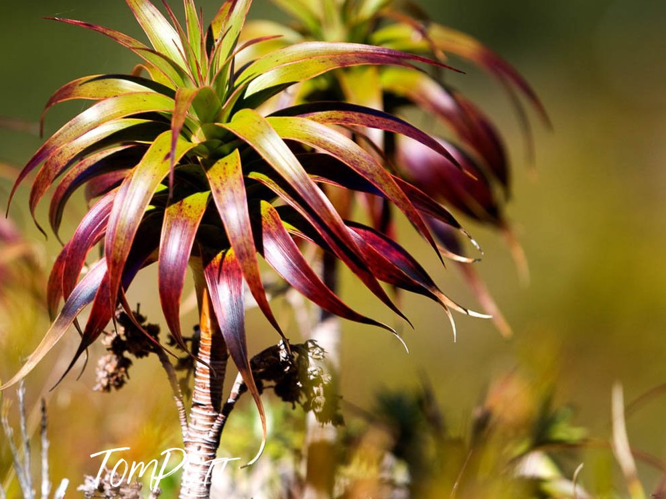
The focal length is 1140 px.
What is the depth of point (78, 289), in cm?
75.8
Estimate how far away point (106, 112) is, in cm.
75.1
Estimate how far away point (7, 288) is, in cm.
128.6
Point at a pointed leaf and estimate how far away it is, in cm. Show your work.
Location: (239, 226)
Endpoints: (219, 159), (281, 336)
Size in the image = sqrt((281 - 219)^2 + (336 - 159)^2) = 188 px
True size ≈ 11.7 cm
Distance from the camera = focal length * true size / size in the image = 1140 * 11.7 / 188 = 70.9 cm
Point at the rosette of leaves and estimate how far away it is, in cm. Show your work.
Location: (218, 179)
Endpoints: (29, 195), (455, 163)
Size in the image = sqrt((455 - 29)^2 + (195 - 163)^2) = 427 px
True size ≈ 28.8 cm
Distance from the camera = focal length * true size / size in the image = 1140 * 28.8 / 427 = 76.9 cm
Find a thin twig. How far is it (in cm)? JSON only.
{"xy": [11, 441], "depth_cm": 82.2}
